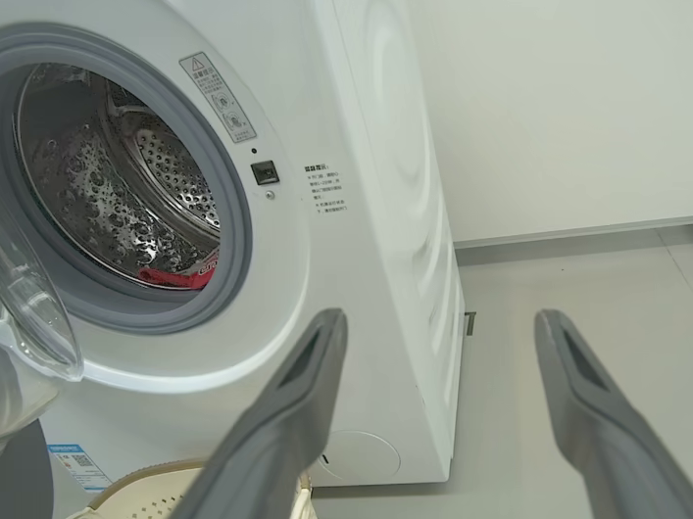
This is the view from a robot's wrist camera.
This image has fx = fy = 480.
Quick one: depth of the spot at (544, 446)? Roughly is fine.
64 cm
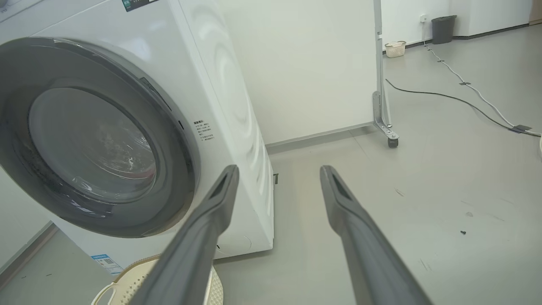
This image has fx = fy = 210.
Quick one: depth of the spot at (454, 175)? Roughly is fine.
72 cm
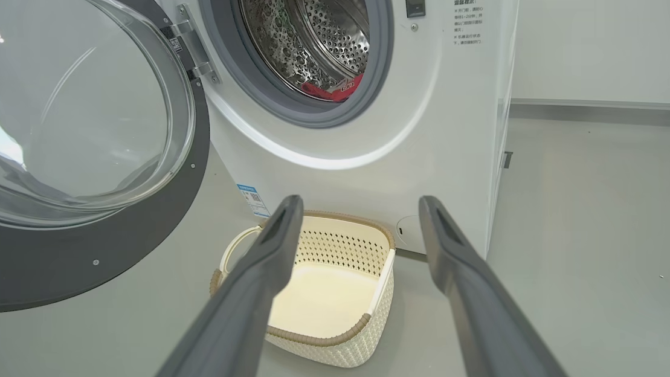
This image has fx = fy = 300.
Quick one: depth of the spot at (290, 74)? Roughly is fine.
61 cm
